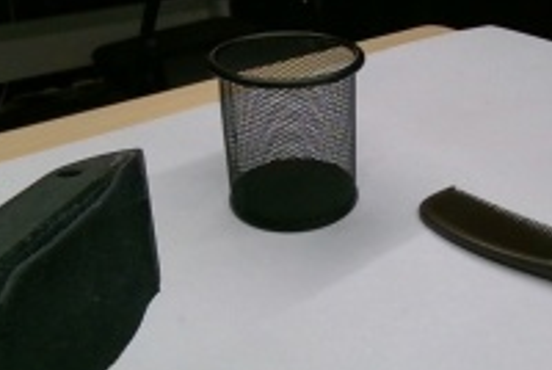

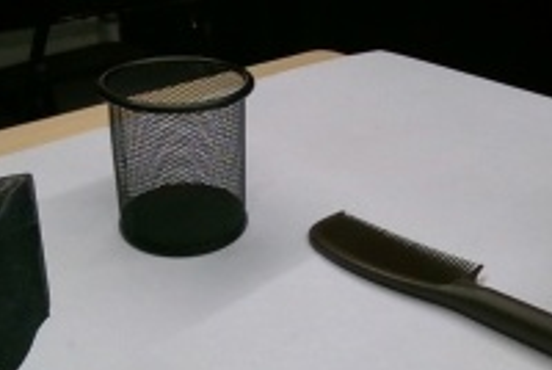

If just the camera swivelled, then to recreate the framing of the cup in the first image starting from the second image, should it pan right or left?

left

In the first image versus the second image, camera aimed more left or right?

left

